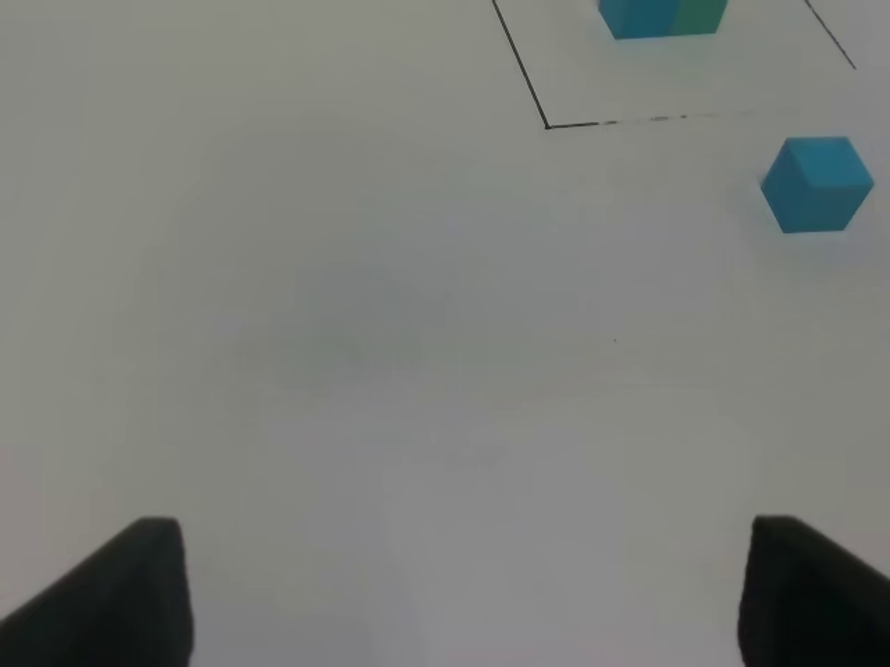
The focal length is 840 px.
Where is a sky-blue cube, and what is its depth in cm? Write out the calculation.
Position in the image: (816, 184)
Endpoints: (818, 138), (818, 231)
Size in the image = 231 - 138 = 93 px
Real size ≈ 5.4 cm
Distance from the camera = focal length · real size / size in the image = 840 · 5.4 / 93 = 48.8 cm
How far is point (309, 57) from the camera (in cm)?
56.6
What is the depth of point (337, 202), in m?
0.486
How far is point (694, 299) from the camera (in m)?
0.466
